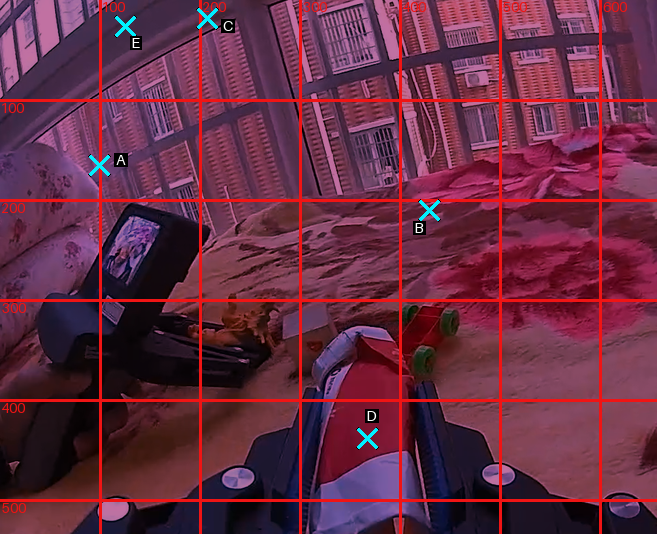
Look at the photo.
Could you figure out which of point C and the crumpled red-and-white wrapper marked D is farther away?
point C
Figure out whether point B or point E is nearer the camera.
point B
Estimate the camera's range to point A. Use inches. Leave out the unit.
37
